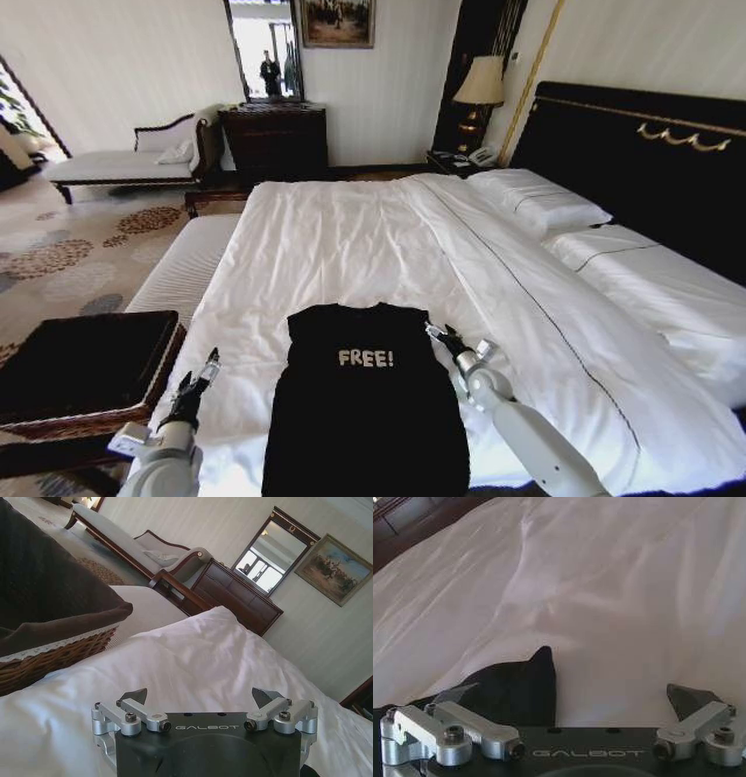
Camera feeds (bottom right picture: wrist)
How far back from the lens is the surface at (379, 546)? I need it in centimetres. Tell me briefly.
Maybe 279.9 cm.
What depth does the camera see the surface at (574, 604) at? I need it in centimetres. Tell me briefly.
29.8 cm or so.
What's the depth to the surface at (533, 572)? I need it in centimetres. Tell me briefly.
About 40.6 cm.
Quick one: depth of the surface at (524, 566)? I need it in centimetres. Tell me briefly.
Estimated at 43.4 cm.
Which is farther out, the surface at (392, 683) or the surface at (391, 623)? Tell me briefly.
The surface at (391, 623).
